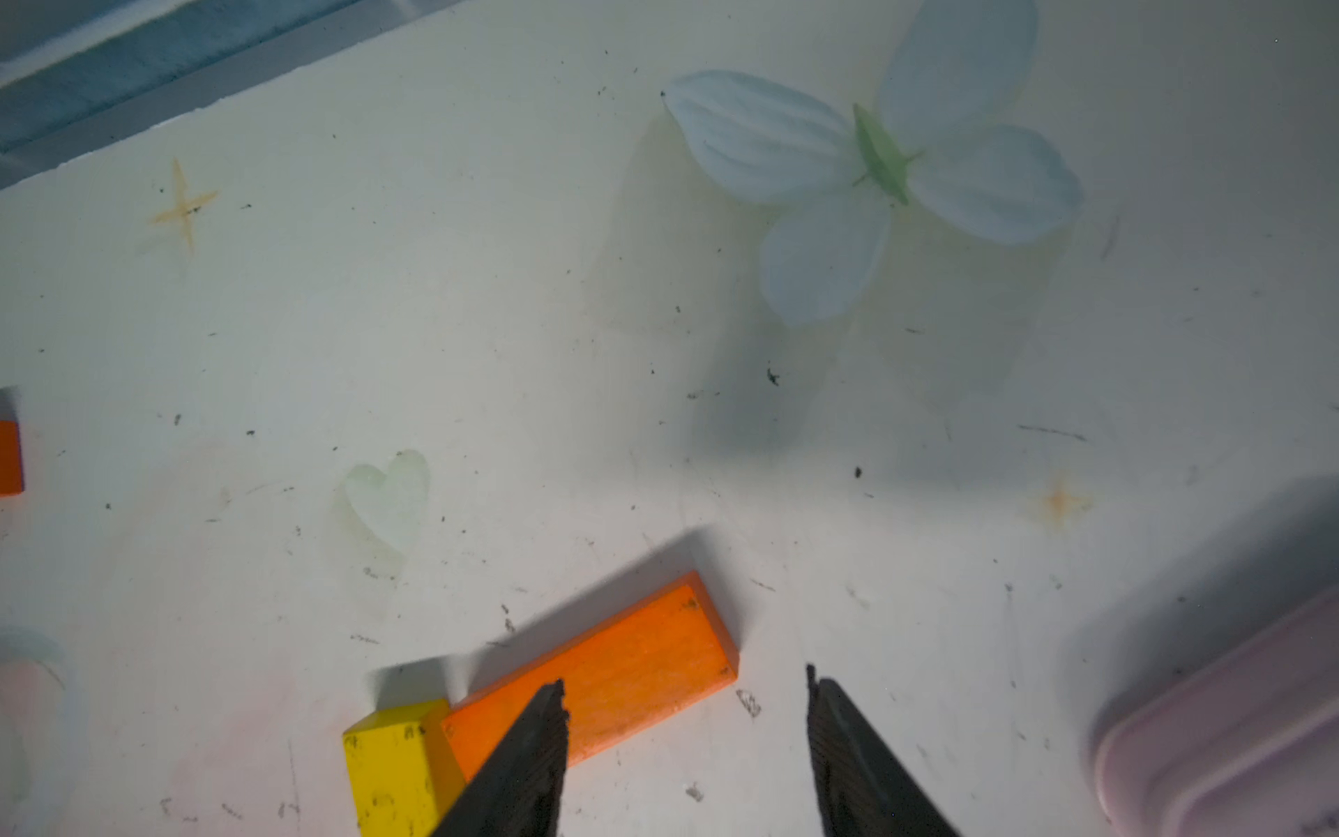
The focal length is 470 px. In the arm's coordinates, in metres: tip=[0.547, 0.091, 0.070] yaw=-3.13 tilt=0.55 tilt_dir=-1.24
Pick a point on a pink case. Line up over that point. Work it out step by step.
Pink case: pixel (1220, 762)
Spot straight below the gripper: (701, 634)
Offset right in the picture ≈ 0.119 m
Offset up in the picture ≈ -0.016 m
Picture right, in the arm's axes = (cos(yaw), sin(yaw)) = (cos(-3.13), sin(-3.13)) = (-1.000, -0.012)
Picture up, in the arm's axes = (-sin(yaw), cos(yaw)) = (0.012, -1.000)
Move = offset right * picture right + offset up * picture up = 0.119 * (-1.000, -0.012) + (-0.016) * (0.012, -1.000) = (-0.119, 0.015) m
Goal = tip + move = (0.547, 0.091) + (-0.119, 0.015) = (0.428, 0.106) m
Distance to move = sqrt((-0.119)^2 + 0.015^2) = 0.120 m
Lined up to begin with (within 0.02 m)? 0.120 >= 0.02, so no
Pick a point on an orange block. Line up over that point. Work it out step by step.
Orange block: pixel (657, 655)
Spot straight below the gripper: (701, 634)
Offset right in the picture ≈ -0.012 m
Offset up in the picture ≈ -0.006 m
Picture right, in the arm's axes = (cos(yaw), sin(yaw)) = (cos(-3.13), sin(-3.13)) = (-1.000, -0.012)
Picture up, in the arm's axes = (-sin(yaw), cos(yaw)) = (0.012, -1.000)
Move = offset right * picture right + offset up * picture up = -0.012 * (-1.000, -0.012) + (-0.006) * (0.012, -1.000) = (0.012, 0.006) m
Goal = tip + move = (0.547, 0.091) + (0.012, 0.006) = (0.559, 0.097) m
Distance to move = sqrt(0.012^2 + 0.006^2) = 0.013 m
Lined up to begin with (within 0.02 m)? 0.013 < 0.02, so yes
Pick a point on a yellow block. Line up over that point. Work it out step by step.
Yellow block: pixel (406, 777)
Spot straight below the gripper: (701, 634)
Offset right in the picture ≈ -0.092 m
Offset up in the picture ≈ -0.048 m
Picture right, in the arm's axes = (cos(yaw), sin(yaw)) = (cos(-3.13), sin(-3.13)) = (-1.000, -0.012)
Picture up, in the arm's axes = (-sin(yaw), cos(yaw)) = (0.012, -1.000)
Move = offset right * picture right + offset up * picture up = -0.092 * (-1.000, -0.012) + (-0.048) * (0.012, -1.000) = (0.091, 0.049) m
Goal = tip + move = (0.547, 0.091) + (0.091, 0.049) = (0.638, 0.140) m
Distance to move = sqrt(0.091^2 + 0.049^2) = 0.103 m
Lined up to begin with (within 0.02 m)? 0.103 >= 0.02, so no
